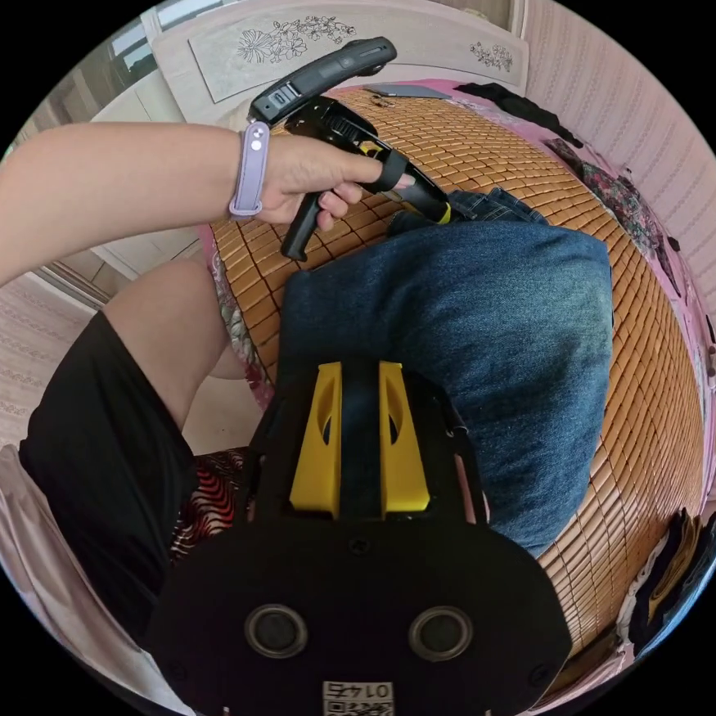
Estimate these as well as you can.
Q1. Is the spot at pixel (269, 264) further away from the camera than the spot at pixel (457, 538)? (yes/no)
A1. yes

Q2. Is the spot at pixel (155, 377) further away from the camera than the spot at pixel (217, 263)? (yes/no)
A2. no

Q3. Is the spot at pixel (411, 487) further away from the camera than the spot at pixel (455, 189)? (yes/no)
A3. no

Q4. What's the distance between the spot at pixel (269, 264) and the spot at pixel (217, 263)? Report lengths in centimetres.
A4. It's about 9.4 cm.

